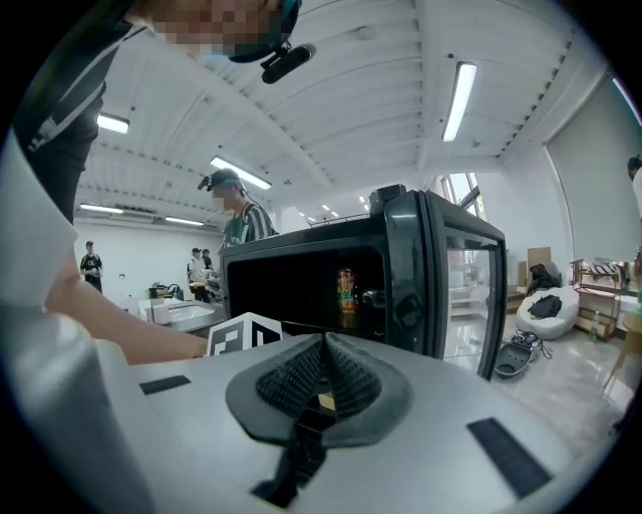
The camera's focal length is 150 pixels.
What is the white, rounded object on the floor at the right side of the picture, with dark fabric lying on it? It looks like a white, rounded seat.
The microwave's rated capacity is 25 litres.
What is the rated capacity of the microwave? The microwave's rated capacity is 25 litres.
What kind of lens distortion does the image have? Fisheye, with dark, curved corners
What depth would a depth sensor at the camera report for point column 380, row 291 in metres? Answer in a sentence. That's 0.21 m.
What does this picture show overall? A wide-angle view from a gripper facing an open black microwave with a can inside, in a bright white room where several people are standing or working.
